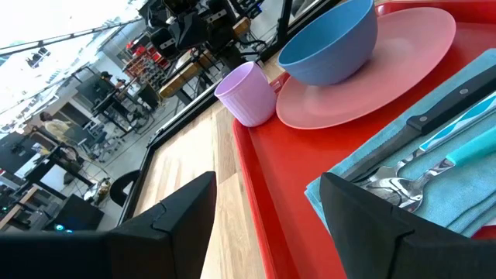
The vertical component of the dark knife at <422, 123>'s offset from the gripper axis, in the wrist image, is 0.4 centimetres up.
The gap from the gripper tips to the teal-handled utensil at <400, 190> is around 15.0 centimetres.
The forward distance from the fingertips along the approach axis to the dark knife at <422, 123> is 8.6 centimetres.
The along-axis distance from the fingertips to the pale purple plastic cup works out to 32.5 centimetres.
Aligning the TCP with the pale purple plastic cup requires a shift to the left.
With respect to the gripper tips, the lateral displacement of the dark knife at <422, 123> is 12.1 centimetres right.
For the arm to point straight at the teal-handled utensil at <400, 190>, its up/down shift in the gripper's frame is 5.2 centimetres down.
